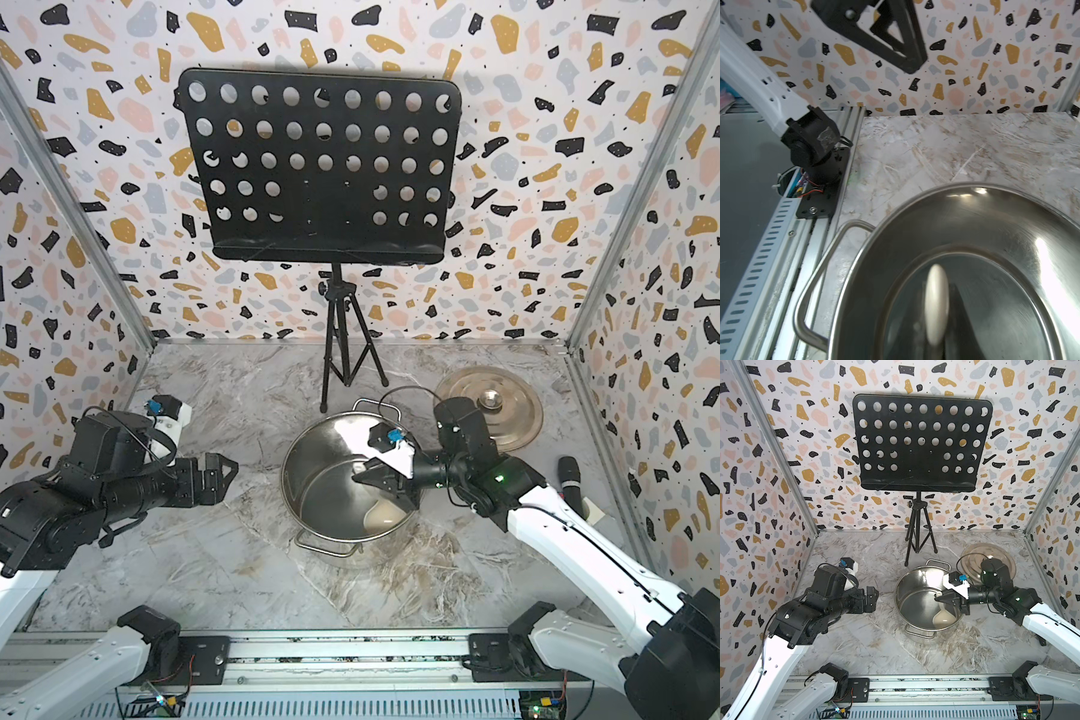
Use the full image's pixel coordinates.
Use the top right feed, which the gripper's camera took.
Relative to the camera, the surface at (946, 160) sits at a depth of 51 cm.
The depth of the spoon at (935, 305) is 7 cm.
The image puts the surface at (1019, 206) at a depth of 23 cm.
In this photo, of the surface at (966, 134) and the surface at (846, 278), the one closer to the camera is the surface at (846, 278).
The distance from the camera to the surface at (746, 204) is 48 cm.
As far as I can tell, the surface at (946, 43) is 57 cm from the camera.
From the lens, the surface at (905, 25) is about 17 cm away.
